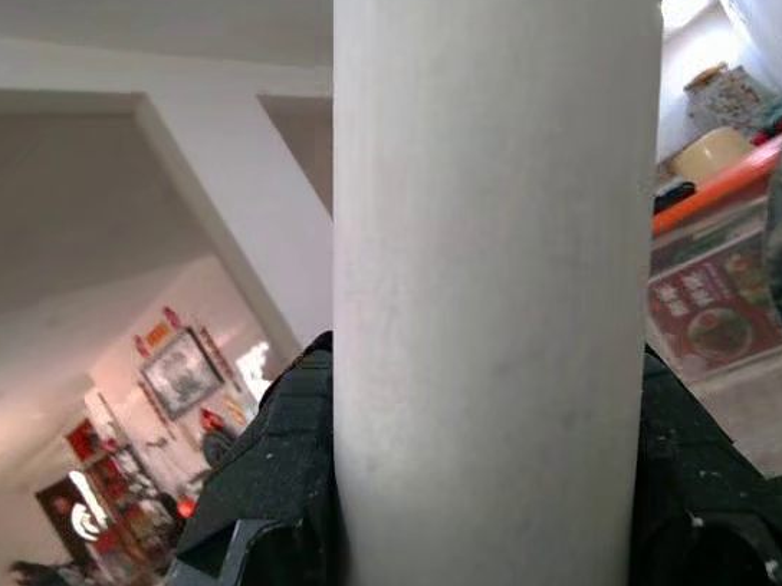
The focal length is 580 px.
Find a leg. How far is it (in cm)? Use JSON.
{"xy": [500, 290], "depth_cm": 5.5}
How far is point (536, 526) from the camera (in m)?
0.058
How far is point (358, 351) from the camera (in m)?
0.061
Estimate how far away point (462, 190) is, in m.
0.054
